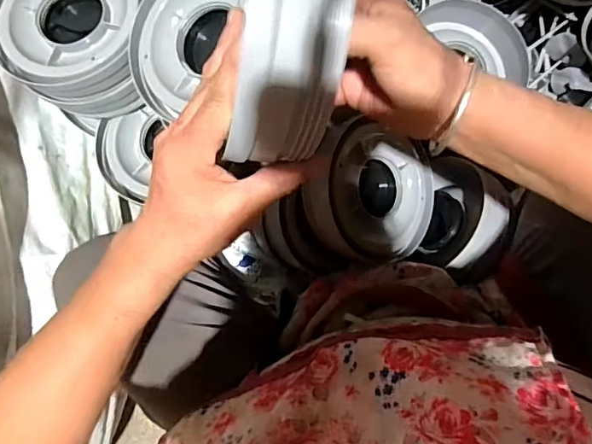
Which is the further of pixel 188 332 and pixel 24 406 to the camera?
pixel 188 332

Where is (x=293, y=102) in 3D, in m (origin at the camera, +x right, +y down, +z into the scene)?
(0.000, -0.060, 0.228)

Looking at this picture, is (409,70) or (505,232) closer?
(409,70)

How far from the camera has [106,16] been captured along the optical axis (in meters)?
0.47

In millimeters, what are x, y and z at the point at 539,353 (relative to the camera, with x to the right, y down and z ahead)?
(142, 75, 273)

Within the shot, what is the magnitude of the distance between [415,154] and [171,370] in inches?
13.58

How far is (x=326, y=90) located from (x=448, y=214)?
1.192 ft

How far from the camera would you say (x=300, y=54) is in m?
0.21

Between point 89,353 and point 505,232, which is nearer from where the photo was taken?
point 89,353

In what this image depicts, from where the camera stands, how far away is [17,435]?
309 mm

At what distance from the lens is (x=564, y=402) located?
233mm

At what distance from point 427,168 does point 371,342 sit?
1.016ft

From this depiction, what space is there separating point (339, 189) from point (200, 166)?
23.4 cm

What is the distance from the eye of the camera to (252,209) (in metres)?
0.28

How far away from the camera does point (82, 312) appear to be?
1.025 ft

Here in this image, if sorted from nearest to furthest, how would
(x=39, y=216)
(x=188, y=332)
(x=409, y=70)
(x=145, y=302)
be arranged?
(x=409, y=70)
(x=145, y=302)
(x=188, y=332)
(x=39, y=216)

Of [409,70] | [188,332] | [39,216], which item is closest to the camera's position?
[409,70]

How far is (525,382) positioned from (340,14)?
20.6 cm

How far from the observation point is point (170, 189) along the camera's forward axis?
0.883ft

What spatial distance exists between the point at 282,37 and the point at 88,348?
223mm

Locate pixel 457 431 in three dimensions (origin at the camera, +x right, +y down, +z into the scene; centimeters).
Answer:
(7.4, 9.3, 21.9)

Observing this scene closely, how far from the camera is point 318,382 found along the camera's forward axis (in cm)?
28.6

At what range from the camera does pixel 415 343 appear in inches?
11.03
